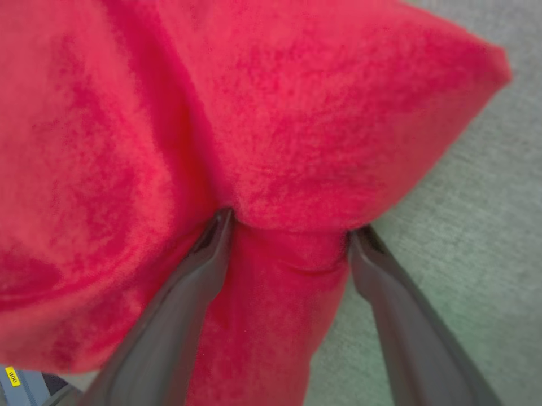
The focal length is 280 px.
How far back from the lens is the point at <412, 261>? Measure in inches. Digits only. 3.3
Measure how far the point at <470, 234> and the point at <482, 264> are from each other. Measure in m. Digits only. 0.010
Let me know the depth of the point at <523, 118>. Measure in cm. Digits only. 7.0
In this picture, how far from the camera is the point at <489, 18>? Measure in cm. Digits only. 6.9
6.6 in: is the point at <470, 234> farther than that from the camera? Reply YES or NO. NO
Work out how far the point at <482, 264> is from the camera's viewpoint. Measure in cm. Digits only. 7.8
